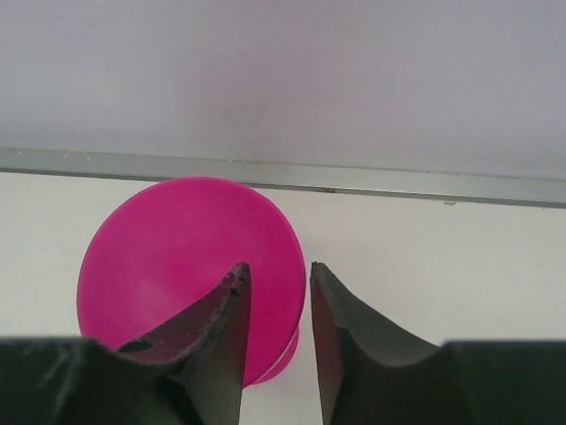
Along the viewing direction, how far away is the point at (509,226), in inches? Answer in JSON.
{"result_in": 12.4}

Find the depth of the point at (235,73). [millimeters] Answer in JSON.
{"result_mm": 261}

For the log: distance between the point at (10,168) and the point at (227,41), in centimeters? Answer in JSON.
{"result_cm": 26.5}

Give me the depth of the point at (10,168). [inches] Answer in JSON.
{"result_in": 14.6}

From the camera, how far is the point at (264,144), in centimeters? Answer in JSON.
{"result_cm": 33.8}

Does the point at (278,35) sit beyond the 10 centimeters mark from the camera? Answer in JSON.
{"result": true}

